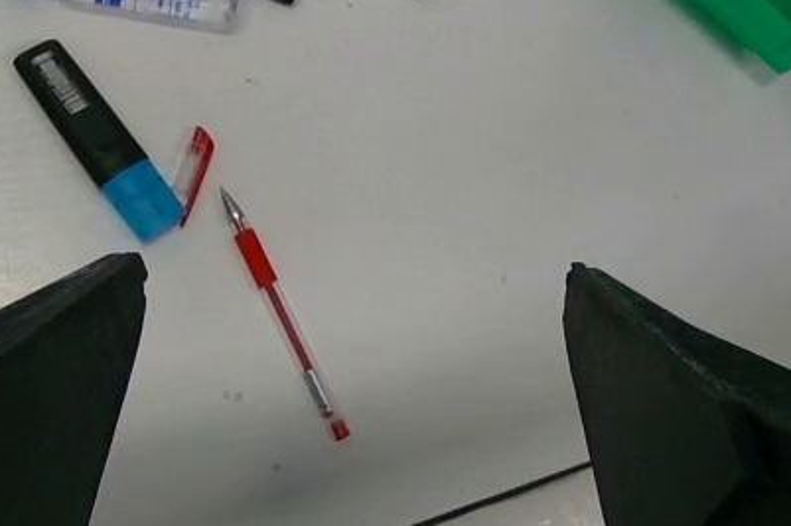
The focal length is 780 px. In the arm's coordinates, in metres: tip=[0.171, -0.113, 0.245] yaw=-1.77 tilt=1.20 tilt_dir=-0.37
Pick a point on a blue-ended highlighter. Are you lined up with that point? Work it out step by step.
Blue-ended highlighter: at (95, 134)
Spot straight below the gripper: (164, 357)
Error right in the picture ≈ -0.042 m
Error up in the picture ≈ 0.099 m
Picture right, in the arm's axes = (cos(yaw), sin(yaw)) = (cos(-1.77), sin(-1.77)) = (-0.198, -0.980)
Picture up, in the arm's axes = (-sin(yaw), cos(yaw)) = (0.980, -0.198)
Move = error right * picture right + error up * picture up = -0.042 * (-0.198, -0.980) + 0.099 * (0.980, -0.198) = (0.105, 0.022) m
Target = tip + move = (0.171, -0.113) + (0.105, 0.022) = (0.276, -0.091) m
Length of the move = sqrt(0.105^2 + 0.022^2) = 0.107 m
Lined up (within 0.02 m)? 0.107 >= 0.02, so no
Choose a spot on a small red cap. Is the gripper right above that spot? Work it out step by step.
Small red cap: at (196, 170)
Spot straight below the gripper: (164, 357)
Error right in the picture ≈ 0.007 m
Error up in the picture ≈ 0.091 m
Picture right, in the arm's axes = (cos(yaw), sin(yaw)) = (cos(-1.77), sin(-1.77)) = (-0.198, -0.980)
Picture up, in the arm's axes = (-sin(yaw), cos(yaw)) = (0.980, -0.198)
Move = error right * picture right + error up * picture up = 0.007 * (-0.198, -0.980) + 0.091 * (0.980, -0.198) = (0.088, -0.025) m
Target = tip + move = (0.171, -0.113) + (0.088, -0.025) = (0.259, -0.138) m
Length of the move = sqrt(0.088^2 + (-0.025)^2) = 0.091 m
Lined up (within 0.02 m)? 0.091 >= 0.02, so no
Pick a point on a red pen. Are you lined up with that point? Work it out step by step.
Red pen: at (279, 312)
Spot straight below the gripper: (164, 357)
Error right in the picture ≈ 0.052 m
Error up in the picture ≈ 0.024 m
Picture right, in the arm's axes = (cos(yaw), sin(yaw)) = (cos(-1.77), sin(-1.77)) = (-0.198, -0.980)
Picture up, in the arm's axes = (-sin(yaw), cos(yaw)) = (0.980, -0.198)
Move = error right * picture right + error up * picture up = 0.052 * (-0.198, -0.980) + 0.024 * (0.980, -0.198) = (0.013, -0.056) m
Target = tip + move = (0.171, -0.113) + (0.013, -0.056) = (0.184, -0.169) m
Length of the move = sqrt(0.013^2 + (-0.056)^2) = 0.057 m
Lined up (within 0.02 m)? 0.057 >= 0.02, so no
